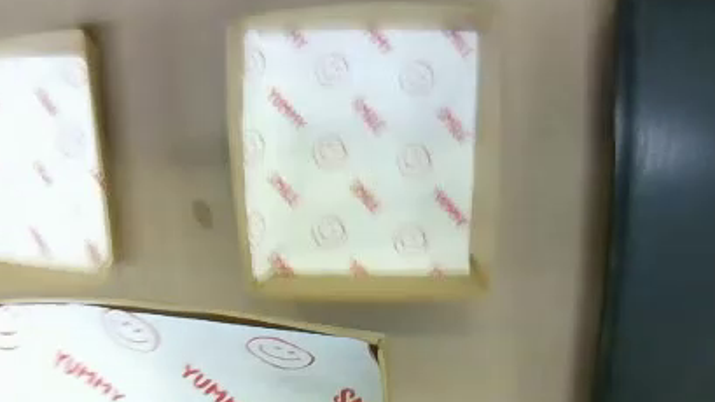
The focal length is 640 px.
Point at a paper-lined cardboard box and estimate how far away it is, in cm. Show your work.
Pixel: (364, 107)
Edge pixels: (362, 6), (362, 298)
Apparent size = 298 - 6 = 292 px
Actual size: about 16.1 cm
Depth = focal length * actual size / apparent size = 640 * 16.1 / 292 = 35.3 cm
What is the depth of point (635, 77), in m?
0.305
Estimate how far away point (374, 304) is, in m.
0.366
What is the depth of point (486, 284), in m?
0.355
